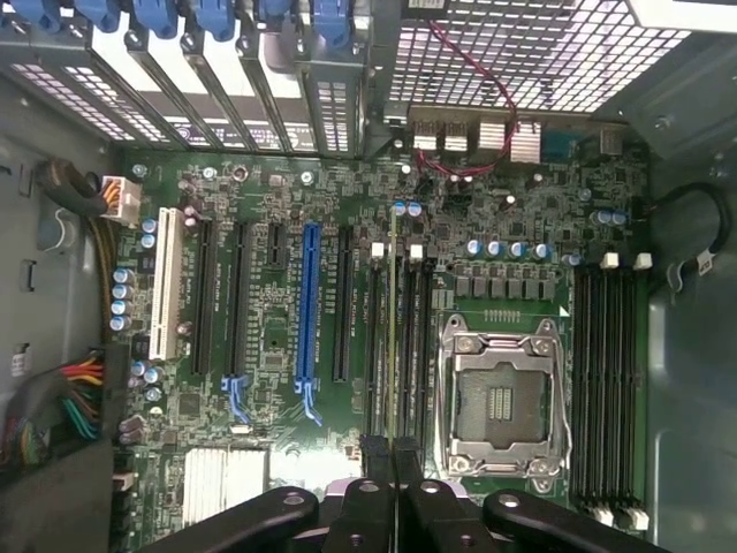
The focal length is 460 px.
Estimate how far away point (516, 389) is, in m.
0.270
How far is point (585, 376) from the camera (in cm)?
27.3
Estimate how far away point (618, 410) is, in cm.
27.2
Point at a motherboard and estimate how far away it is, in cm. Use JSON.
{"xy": [313, 304], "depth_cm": 26.9}
